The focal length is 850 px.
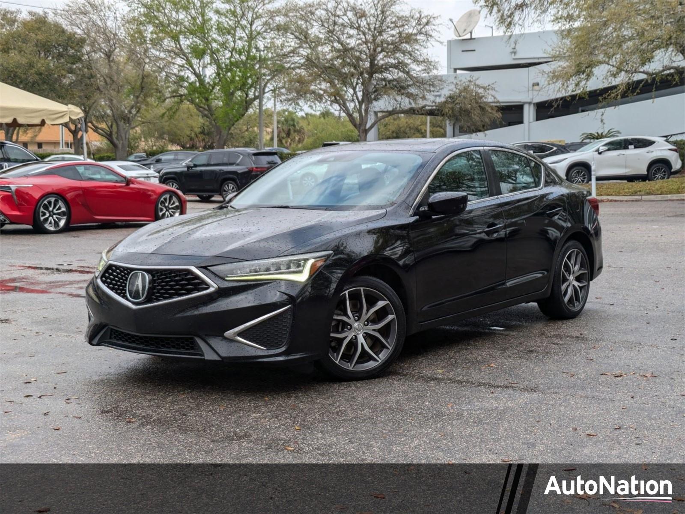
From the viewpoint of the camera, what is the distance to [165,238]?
5523 mm

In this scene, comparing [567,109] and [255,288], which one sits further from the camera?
[567,109]

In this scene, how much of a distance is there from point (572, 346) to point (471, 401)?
176 cm

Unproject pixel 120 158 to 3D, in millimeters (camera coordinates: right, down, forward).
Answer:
(-14511, -6435, 55562)

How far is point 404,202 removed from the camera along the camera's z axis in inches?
234

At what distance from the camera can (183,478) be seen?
3.81 metres

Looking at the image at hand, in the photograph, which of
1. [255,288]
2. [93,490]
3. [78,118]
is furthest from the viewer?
[78,118]

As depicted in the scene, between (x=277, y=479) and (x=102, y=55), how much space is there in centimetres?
5115

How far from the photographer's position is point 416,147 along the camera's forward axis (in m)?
6.55

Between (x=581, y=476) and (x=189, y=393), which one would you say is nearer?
(x=581, y=476)

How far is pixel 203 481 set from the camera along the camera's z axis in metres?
3.78

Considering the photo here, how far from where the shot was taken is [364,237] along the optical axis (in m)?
5.48

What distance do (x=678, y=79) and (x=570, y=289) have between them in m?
25.7

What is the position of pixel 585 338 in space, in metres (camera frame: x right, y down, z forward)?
(1.92, 0.64, 6.70)

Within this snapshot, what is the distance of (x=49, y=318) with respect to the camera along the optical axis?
7.63 metres

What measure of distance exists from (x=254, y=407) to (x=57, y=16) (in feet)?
163

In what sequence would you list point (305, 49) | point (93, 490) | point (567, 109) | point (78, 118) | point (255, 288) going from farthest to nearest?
point (567, 109), point (305, 49), point (78, 118), point (255, 288), point (93, 490)

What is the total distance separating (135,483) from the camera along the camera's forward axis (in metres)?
3.75

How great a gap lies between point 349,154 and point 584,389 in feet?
8.50

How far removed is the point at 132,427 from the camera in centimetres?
456

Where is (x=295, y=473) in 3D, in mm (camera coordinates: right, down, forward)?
(-216, 986, 3871)

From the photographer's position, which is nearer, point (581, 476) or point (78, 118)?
point (581, 476)

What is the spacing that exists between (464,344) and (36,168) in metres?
11.8
